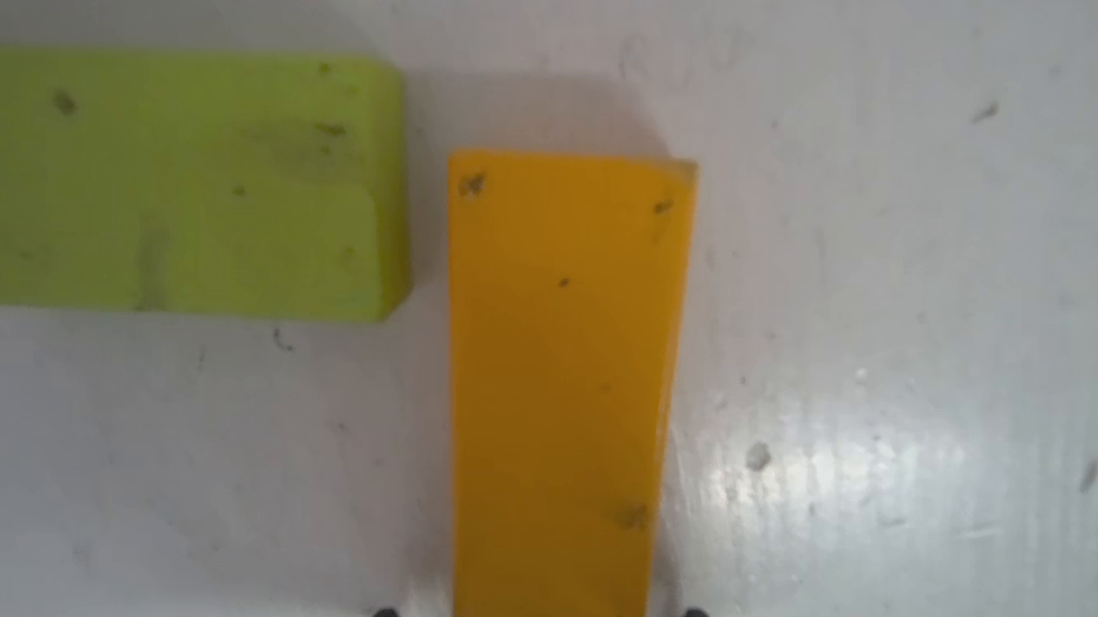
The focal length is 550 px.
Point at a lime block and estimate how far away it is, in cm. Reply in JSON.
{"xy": [141, 178], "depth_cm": 6.6}
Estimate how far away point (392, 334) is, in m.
0.09
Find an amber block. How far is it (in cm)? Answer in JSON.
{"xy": [568, 426], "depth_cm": 7.0}
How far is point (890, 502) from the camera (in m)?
0.09
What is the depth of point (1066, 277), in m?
0.08
